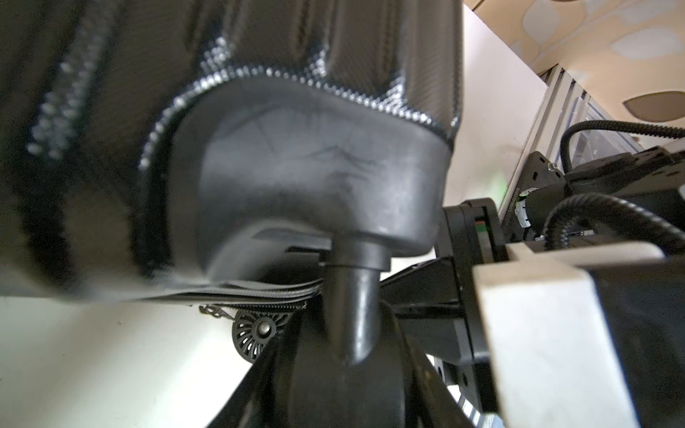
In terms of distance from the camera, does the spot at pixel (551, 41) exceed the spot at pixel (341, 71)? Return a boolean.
true
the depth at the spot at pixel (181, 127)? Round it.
5 cm
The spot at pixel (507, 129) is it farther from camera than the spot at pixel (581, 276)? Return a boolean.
true
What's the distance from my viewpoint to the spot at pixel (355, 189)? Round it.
5 cm
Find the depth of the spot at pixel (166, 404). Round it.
20 cm
